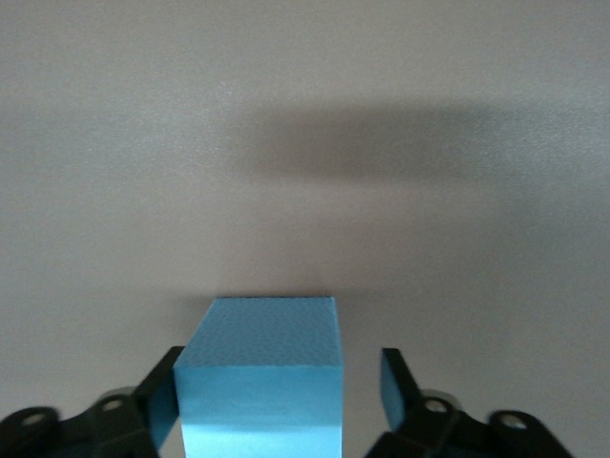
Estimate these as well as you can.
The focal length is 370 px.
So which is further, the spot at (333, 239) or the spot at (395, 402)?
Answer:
the spot at (333, 239)
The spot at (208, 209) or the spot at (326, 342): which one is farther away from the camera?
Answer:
the spot at (208, 209)
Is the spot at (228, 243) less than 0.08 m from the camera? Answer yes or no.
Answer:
no
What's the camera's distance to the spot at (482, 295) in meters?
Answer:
0.185 m
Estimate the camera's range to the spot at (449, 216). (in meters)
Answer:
0.175 m
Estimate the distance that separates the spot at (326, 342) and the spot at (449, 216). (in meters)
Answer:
0.085 m
